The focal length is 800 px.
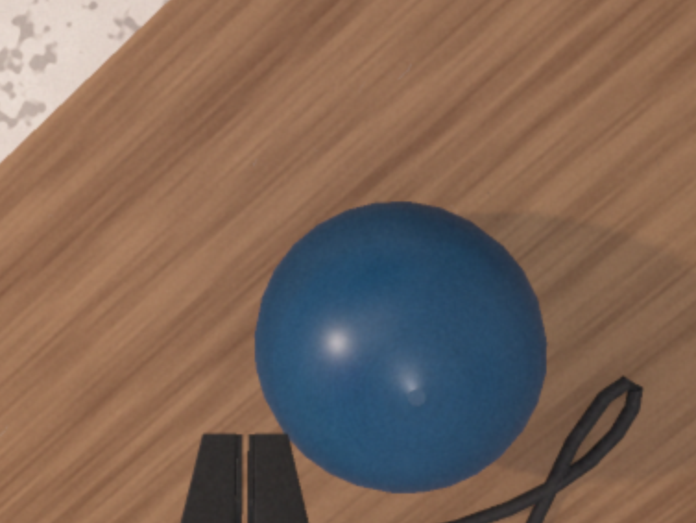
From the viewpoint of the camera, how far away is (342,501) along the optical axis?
26.2 cm

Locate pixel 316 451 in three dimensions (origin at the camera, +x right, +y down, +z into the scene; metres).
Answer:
(-0.008, 0.045, 0.193)

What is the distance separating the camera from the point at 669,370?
25.9 cm

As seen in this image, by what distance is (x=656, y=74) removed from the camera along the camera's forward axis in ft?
0.786

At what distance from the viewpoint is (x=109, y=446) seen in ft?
0.833

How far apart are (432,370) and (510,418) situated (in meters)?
0.025

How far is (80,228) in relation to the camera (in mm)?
239

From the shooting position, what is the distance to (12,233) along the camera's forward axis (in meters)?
0.238

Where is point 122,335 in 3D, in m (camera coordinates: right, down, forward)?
(-0.070, 0.023, 0.247)

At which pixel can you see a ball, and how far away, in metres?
(401, 348), 0.176 metres

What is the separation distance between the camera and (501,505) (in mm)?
262

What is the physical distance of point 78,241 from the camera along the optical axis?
0.240 meters
